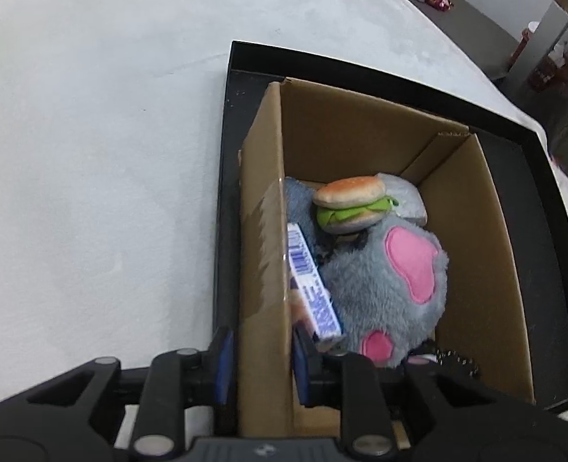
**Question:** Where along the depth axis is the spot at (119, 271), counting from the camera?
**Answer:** 235 millimetres

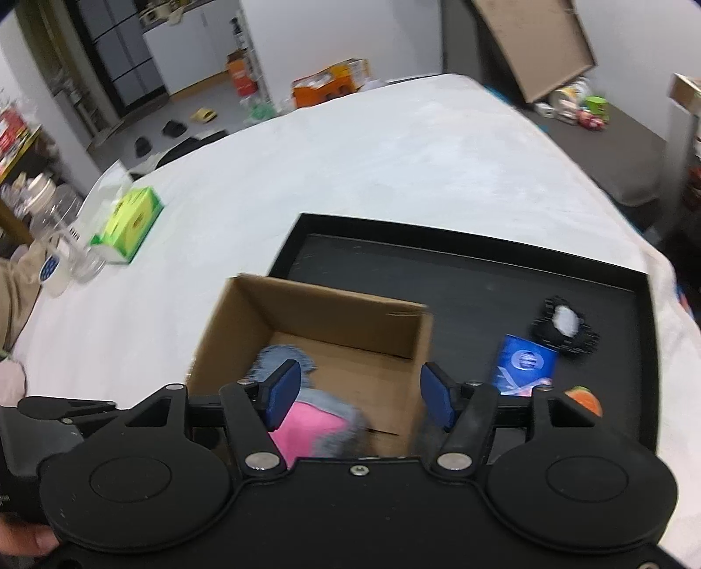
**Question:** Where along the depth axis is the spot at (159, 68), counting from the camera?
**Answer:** 1784 millimetres

